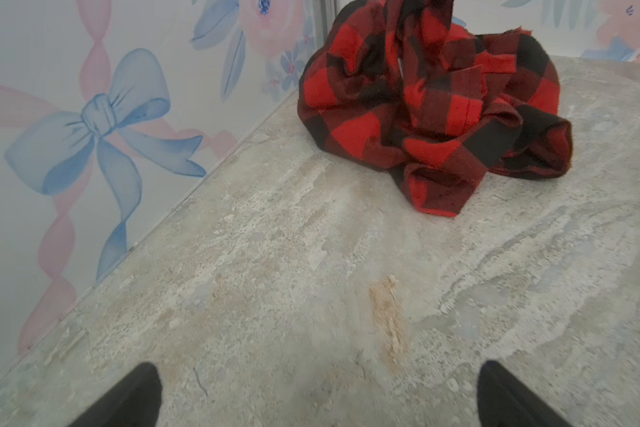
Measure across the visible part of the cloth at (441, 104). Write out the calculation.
True span ≈ 16.8 cm
Edge pixels: (387, 170), (502, 33)
Span in the image = √((502 − 387)² + (170 − 33)²) = 179 px
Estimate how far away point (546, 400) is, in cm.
16.6
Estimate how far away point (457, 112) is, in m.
0.244
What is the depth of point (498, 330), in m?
0.192
